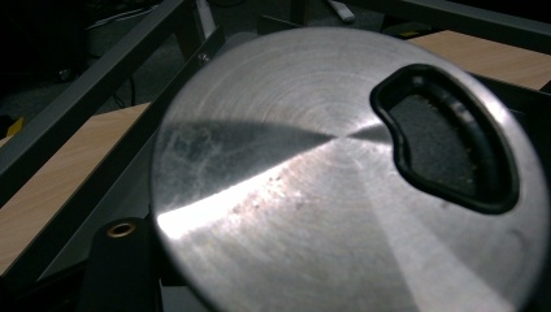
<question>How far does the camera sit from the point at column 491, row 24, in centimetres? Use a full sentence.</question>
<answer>Looking through the camera, the point at column 491, row 24 is about 28.8 cm away.</answer>
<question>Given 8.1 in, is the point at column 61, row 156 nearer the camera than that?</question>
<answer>No</answer>
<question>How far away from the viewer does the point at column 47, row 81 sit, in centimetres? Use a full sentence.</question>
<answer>Looking through the camera, the point at column 47, row 81 is about 178.0 cm away.</answer>
